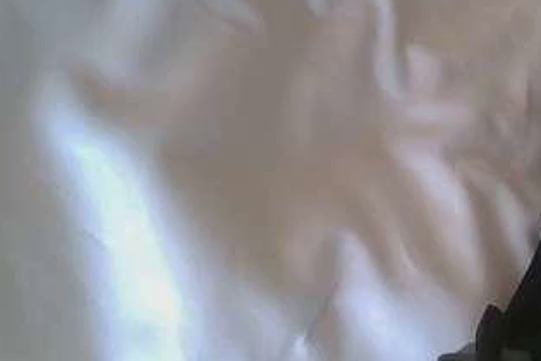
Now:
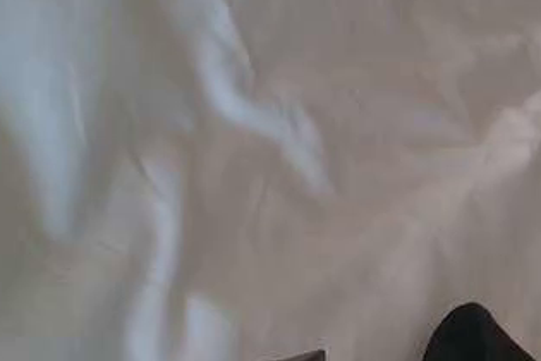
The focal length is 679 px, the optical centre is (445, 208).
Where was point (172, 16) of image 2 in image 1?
out of view
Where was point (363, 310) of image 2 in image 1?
[528, 48]
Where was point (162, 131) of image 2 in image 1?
out of view
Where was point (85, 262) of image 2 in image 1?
[340, 25]
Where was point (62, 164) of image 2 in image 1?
out of view
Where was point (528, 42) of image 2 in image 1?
out of view
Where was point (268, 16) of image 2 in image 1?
out of view
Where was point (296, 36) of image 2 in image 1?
out of view
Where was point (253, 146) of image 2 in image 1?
out of view
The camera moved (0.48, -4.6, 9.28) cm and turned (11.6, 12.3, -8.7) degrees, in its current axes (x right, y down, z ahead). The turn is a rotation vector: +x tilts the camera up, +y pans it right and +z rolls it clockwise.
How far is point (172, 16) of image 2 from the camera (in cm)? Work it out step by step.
Same point in image 1: out of view, so can't triangulate
Depth by eye ≈ 24.2 cm
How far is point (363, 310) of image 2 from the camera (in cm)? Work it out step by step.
Same point in image 1: (528, 48)
Lens distortion: small
Without the rotation = (528, 48) rotated by (-11.6, -12.3, 8.7) degrees = (394, 192)
Shift in y = 192 - 310 = -118 px
Pixels from centre = 192 - 208 = -16 px
Depth = (focal length · move down - pixels from centre · move ahead) / shift = (679 · (-4.6) - (-16) · 9.28) / (-118) = (-3123.4 - (-148.48)) / (-118) = -2974.92 / (-118) = 25.2 cm
